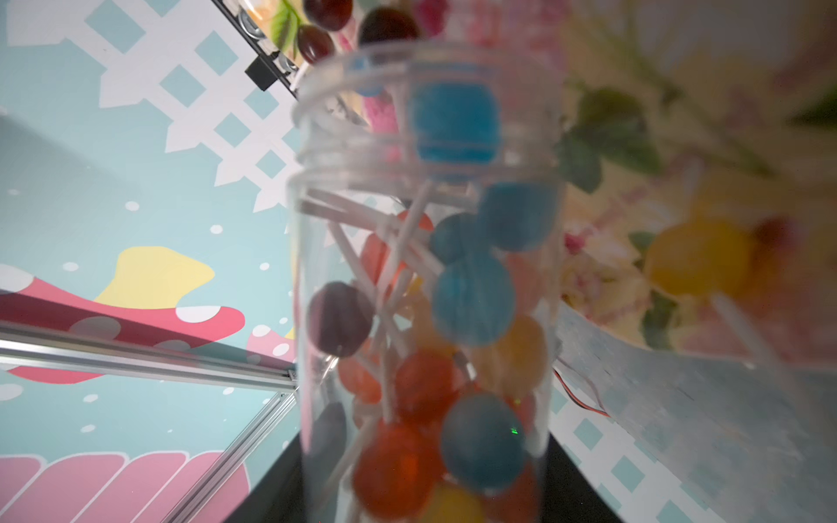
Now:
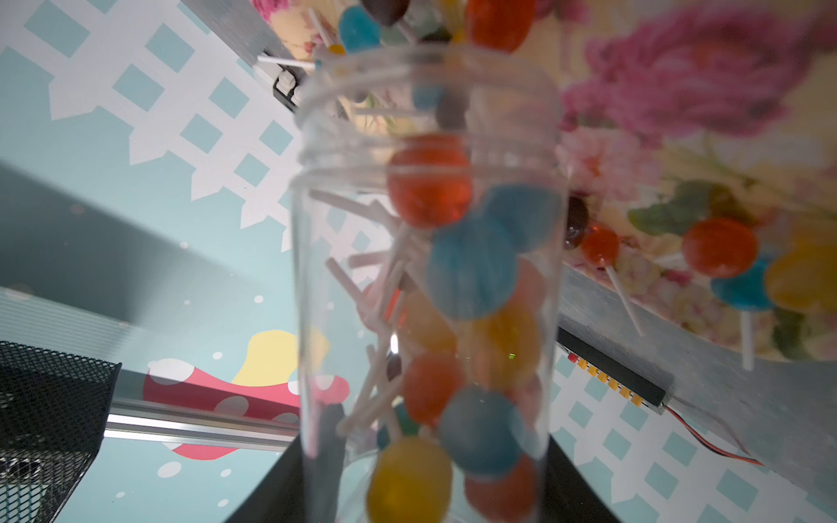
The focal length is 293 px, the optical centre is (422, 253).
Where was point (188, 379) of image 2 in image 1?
[26, 291]
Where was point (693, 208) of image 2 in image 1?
[596, 142]
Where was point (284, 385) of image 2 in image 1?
[170, 310]
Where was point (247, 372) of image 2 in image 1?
[117, 291]
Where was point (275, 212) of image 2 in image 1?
[156, 97]
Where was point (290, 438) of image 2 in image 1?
[177, 367]
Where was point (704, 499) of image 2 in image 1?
[562, 440]
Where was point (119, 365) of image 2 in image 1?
out of view
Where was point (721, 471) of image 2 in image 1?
[580, 419]
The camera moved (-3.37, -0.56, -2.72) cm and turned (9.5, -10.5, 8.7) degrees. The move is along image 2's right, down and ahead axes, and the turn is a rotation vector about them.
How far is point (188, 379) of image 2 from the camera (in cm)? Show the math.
Same point in image 1: (26, 291)
Lens distortion: small
Corrected for the turn = (26, 291) rotated by (-9.5, 10.5, -8.7) degrees = (147, 378)
Shift in x = 147 − 188 = -41 px
Pixels from centre = 147 − 422 = -275 px
Depth = (focal length × move right − pixels from centre × move ahead) / shift = (293 × (-3.37) − (-275) × (-2.72)) / (-41) = (-987.41 − 748) / (-41) = -1735.41 / (-41) = 42.3 cm
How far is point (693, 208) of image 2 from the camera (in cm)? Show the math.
Same point in image 1: (596, 142)
Lens distortion: small
Corrected for the turn = (596, 142) rotated by (-9.5, 10.5, -8.7) degrees = (647, 154)
Shift in y = 154 − 208 = -54 px
Pixels from centre = 154 − 253 = -99 px
Depth = (focal length × move down − pixels from centre × move ahead) / shift = (293 × (-0.56) − (-99) × (-2.72)) / (-54) = (-164.08 − 269.28) / (-54) = -433.36 / (-54) = 8.0 cm
